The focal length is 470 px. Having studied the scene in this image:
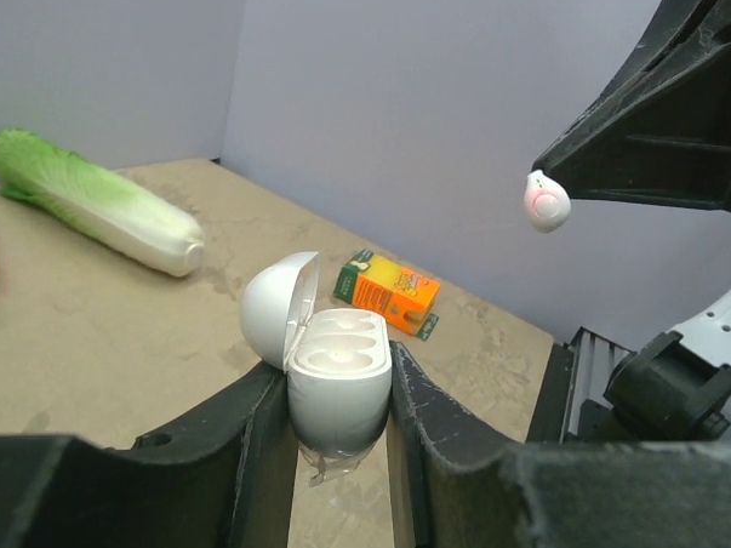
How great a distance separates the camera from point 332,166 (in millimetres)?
839

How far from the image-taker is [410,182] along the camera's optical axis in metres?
0.781

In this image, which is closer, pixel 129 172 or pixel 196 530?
pixel 196 530

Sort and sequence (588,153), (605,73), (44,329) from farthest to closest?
(605,73) > (44,329) > (588,153)

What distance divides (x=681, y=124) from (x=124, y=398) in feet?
1.345

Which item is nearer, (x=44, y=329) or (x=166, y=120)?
(x=44, y=329)

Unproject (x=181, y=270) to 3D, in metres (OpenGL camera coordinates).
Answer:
(-0.203, 0.003, -0.522)

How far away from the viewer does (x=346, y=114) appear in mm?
797

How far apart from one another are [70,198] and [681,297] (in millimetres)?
790

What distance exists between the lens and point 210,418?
3.42 inches

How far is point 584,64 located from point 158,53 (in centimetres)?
61.8

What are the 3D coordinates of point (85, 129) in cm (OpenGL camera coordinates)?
(-40.0, 20.7, -67.4)

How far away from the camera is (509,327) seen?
67.8 cm

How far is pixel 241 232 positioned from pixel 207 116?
310mm

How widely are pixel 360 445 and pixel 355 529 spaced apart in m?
0.281

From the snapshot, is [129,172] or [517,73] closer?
[517,73]

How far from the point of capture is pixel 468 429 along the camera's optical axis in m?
0.084

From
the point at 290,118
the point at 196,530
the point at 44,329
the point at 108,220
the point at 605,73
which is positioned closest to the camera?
the point at 196,530

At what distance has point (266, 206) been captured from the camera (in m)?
0.790

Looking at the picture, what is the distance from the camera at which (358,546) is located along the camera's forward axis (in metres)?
0.334

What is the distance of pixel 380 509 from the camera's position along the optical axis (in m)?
0.364

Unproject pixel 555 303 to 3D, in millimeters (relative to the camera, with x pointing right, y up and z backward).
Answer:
(298, -46, -734)

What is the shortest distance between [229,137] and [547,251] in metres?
0.626
